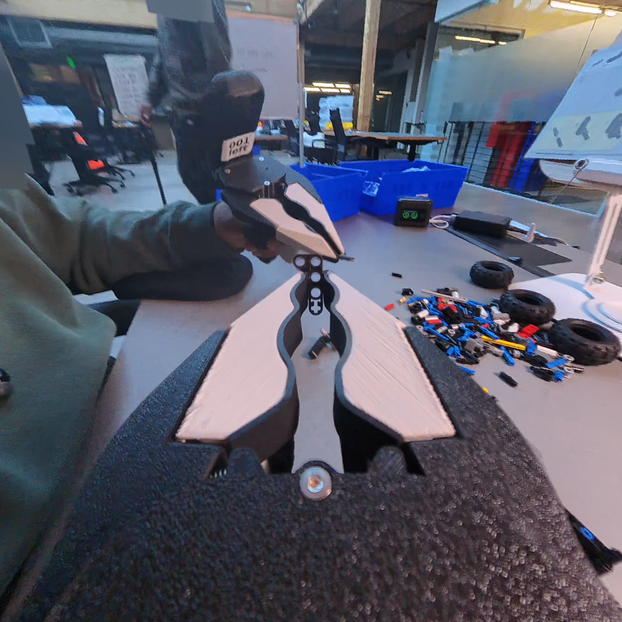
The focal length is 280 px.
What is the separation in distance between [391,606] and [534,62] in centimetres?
550.5

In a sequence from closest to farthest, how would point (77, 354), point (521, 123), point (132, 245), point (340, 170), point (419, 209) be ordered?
point (77, 354)
point (132, 245)
point (419, 209)
point (340, 170)
point (521, 123)

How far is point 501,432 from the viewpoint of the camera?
0.210ft

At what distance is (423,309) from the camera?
1.155 feet

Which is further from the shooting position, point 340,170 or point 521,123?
point 521,123

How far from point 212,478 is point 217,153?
297 millimetres

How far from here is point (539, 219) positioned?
2996 mm

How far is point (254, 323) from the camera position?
0.325 feet

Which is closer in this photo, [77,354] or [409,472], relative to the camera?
[409,472]

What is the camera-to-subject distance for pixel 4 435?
0.568 ft

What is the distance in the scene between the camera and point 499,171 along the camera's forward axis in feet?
14.34

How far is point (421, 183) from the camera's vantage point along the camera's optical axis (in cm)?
68.7

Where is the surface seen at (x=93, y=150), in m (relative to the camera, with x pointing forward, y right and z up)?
(3.805, -2.914, 2.165)

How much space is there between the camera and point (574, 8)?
9.908ft

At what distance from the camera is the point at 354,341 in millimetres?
91

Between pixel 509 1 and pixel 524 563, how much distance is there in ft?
20.25

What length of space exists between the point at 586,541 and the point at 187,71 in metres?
1.69

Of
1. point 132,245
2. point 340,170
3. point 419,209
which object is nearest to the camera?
point 132,245

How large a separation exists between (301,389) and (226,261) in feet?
0.84

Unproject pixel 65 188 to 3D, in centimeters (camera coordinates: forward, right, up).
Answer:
(396.5, -339.8, 171.1)

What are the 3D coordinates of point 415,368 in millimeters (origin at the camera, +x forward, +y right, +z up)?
(81, 30, -16)

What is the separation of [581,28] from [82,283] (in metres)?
5.21

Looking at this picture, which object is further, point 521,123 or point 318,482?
point 521,123
